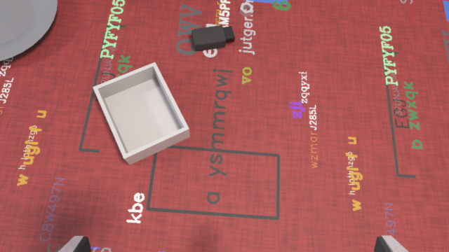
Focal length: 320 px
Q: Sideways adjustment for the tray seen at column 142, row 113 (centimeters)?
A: Left: 10.3 centimeters
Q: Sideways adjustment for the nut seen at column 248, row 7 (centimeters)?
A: Right: 2.4 centimeters
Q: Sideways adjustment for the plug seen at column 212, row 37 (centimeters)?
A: Left: 2.2 centimeters
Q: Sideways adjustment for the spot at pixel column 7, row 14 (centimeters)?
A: Left: 28.2 centimeters
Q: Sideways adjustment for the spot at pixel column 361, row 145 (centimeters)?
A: Right: 15.9 centimeters
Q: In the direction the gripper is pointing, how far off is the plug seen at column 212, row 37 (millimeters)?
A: ~316 millimeters
